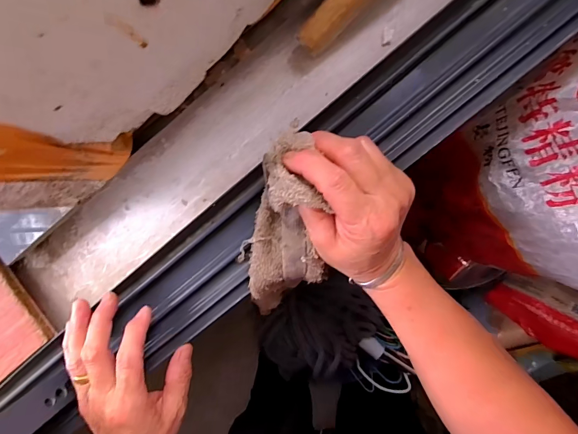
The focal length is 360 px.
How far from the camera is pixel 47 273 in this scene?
1.193ft

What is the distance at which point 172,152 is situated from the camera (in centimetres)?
34.4

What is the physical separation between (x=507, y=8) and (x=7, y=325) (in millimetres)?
507

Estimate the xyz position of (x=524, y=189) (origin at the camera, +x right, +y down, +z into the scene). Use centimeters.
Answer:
(23.5, -2.7, 35.7)

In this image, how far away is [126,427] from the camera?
11.12 inches

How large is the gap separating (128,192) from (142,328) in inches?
5.30

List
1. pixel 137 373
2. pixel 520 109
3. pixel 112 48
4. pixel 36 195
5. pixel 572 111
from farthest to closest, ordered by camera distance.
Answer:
pixel 520 109
pixel 572 111
pixel 137 373
pixel 36 195
pixel 112 48

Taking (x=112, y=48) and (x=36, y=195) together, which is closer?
(x=112, y=48)

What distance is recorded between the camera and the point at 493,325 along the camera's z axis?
0.775m

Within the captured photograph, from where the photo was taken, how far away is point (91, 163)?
10.33 inches

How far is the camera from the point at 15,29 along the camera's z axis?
0.147m

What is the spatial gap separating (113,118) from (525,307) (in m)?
0.787

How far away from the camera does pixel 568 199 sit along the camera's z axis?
33.0 centimetres

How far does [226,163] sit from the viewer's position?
33.4 centimetres

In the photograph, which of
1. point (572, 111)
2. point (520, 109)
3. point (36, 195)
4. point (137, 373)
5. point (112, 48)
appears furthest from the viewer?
point (520, 109)

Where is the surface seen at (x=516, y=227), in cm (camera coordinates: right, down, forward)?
(23.8, 1.1, 37.4)

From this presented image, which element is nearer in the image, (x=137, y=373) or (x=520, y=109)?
(x=137, y=373)

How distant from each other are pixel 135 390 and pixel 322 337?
364 mm

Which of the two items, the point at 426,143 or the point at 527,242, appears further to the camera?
the point at 527,242

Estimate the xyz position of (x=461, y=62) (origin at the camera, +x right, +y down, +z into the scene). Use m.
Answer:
(0.137, -0.123, 0.285)

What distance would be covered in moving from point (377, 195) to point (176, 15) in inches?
6.45

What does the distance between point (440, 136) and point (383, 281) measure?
123 mm

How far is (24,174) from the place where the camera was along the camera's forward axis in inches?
8.62
